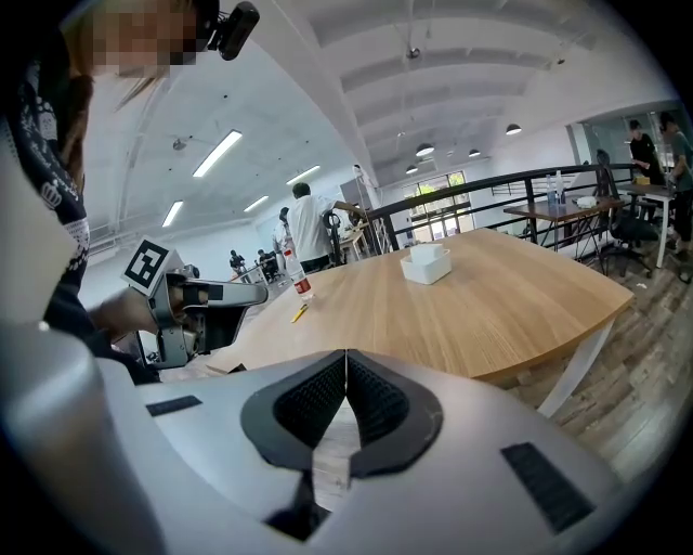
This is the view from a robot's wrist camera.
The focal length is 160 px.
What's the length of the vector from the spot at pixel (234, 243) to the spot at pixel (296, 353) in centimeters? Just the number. 611.3
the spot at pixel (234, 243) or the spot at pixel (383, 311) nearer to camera spot at pixel (383, 311)
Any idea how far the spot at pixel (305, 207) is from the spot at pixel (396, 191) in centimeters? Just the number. 540.0
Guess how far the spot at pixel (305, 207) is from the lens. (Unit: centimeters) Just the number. 156.3
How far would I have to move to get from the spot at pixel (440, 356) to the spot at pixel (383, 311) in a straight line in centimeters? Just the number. 19.9
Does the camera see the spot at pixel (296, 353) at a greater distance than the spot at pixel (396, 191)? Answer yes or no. no
